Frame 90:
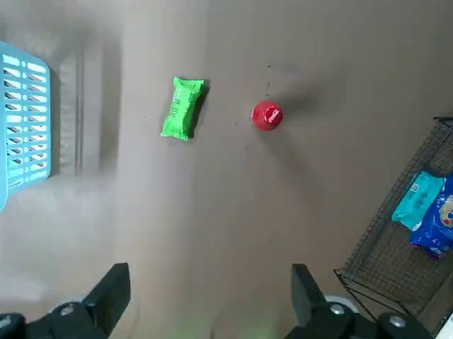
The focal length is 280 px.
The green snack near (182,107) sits 0.427 metres from the gripper's fingertips.
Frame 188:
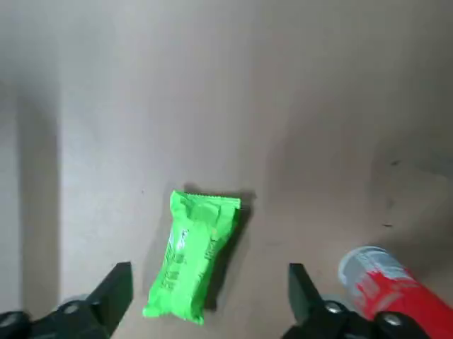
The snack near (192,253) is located 0.068 metres from the end effector's fingertips.
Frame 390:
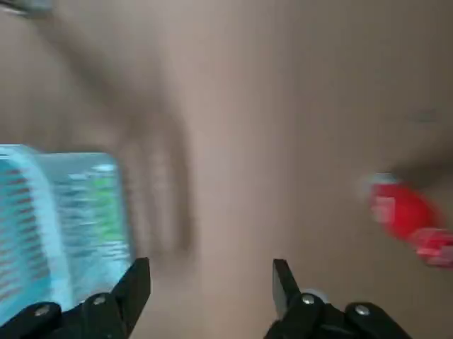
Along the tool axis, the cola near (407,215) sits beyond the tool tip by 0.112 metres.
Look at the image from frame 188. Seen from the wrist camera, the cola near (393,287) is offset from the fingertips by 0.124 metres to the right.
